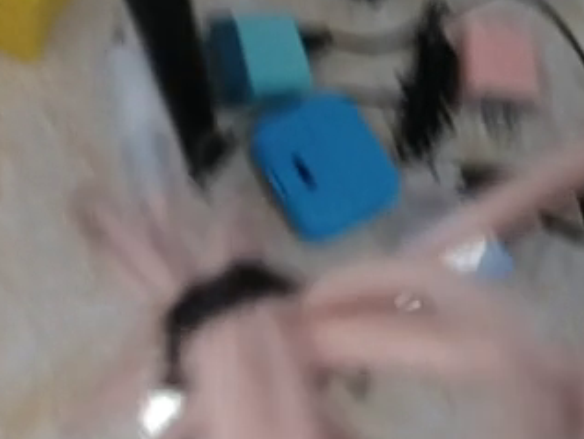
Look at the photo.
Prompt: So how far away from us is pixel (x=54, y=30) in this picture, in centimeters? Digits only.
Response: 44.6

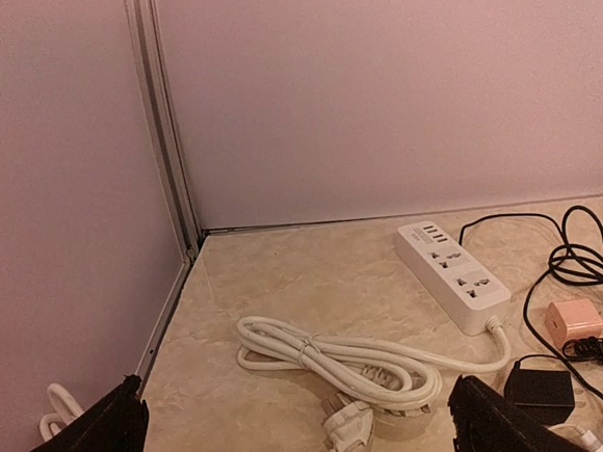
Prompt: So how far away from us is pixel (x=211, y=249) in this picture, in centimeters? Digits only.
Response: 47.6

